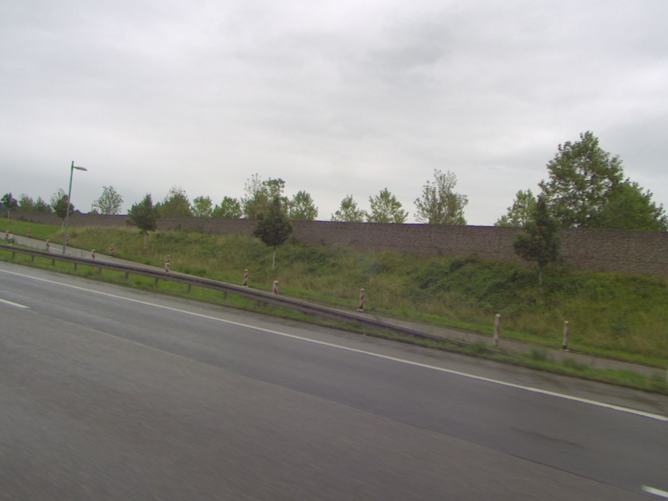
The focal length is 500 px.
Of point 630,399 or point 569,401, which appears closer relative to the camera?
point 569,401

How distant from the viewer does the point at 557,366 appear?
11.0 metres

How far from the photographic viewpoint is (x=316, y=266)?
36199 millimetres

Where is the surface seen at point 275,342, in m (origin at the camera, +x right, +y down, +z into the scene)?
(-1.19, 1.80, 10.11)

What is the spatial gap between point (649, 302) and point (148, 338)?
21.6 meters

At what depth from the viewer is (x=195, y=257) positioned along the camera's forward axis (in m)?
44.8

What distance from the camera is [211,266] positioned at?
138 ft

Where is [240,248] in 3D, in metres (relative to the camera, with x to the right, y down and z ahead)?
(-8.04, -0.14, 44.11)

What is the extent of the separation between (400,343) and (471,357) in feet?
6.19

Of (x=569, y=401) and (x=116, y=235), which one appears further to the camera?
(x=116, y=235)

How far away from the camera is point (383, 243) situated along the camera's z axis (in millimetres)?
35572

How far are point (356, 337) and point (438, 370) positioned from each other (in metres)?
5.06

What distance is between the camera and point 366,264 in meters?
34.0

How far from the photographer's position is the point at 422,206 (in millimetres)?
35106

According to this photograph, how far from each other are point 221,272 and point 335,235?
9.49 metres

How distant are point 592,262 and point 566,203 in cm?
681

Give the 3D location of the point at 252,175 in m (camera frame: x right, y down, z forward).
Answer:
(-7.97, -7.09, 50.47)

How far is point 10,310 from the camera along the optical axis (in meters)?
9.96

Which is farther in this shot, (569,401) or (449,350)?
(449,350)

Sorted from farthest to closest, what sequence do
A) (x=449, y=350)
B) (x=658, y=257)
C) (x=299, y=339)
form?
(x=658, y=257) → (x=449, y=350) → (x=299, y=339)

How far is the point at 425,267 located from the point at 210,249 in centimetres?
2297

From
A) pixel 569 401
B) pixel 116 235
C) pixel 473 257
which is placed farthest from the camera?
pixel 116 235

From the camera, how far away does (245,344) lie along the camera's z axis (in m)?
9.52
